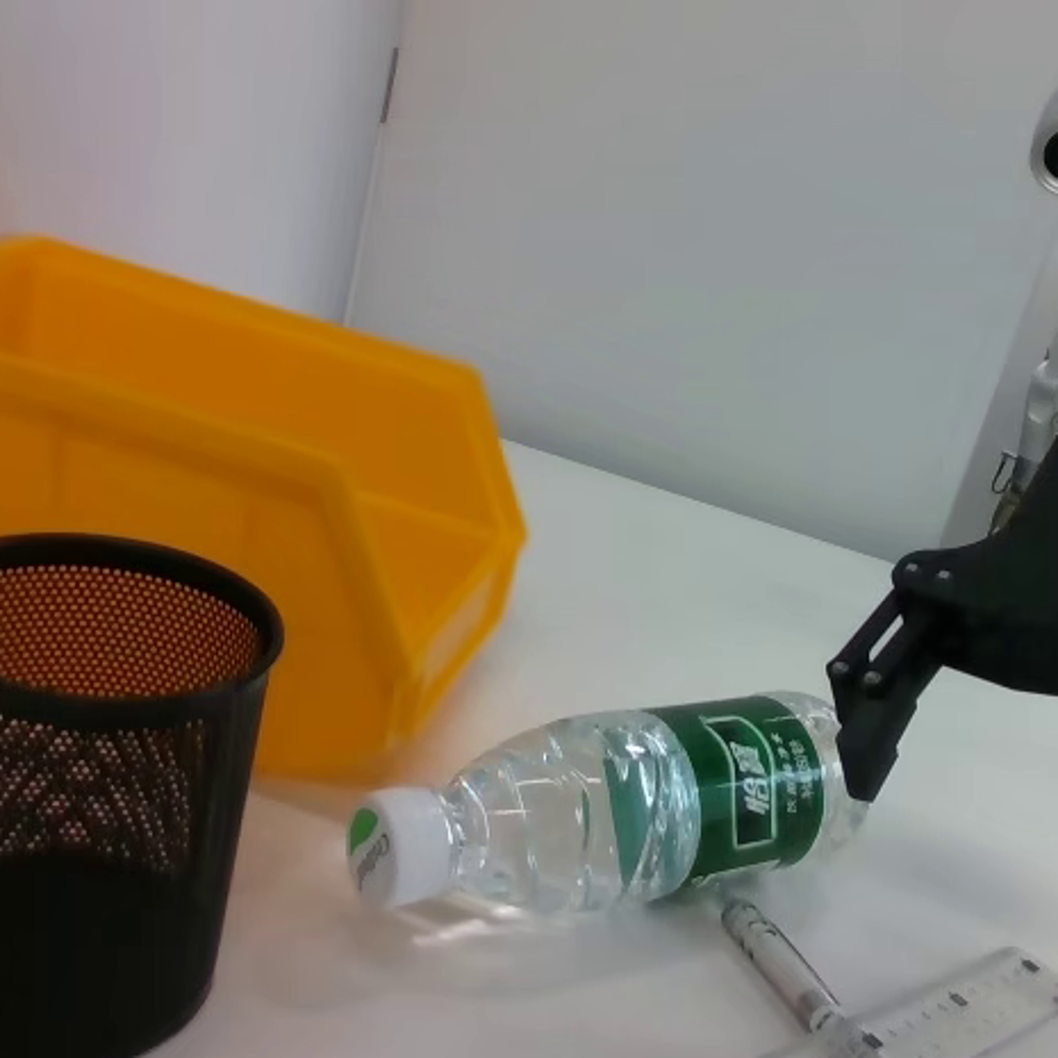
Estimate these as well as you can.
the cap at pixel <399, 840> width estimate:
3.0 centimeters
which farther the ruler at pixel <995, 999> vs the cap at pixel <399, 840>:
the ruler
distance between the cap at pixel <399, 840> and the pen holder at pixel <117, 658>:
8.7 centimeters
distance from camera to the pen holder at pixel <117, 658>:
36.1 centimeters
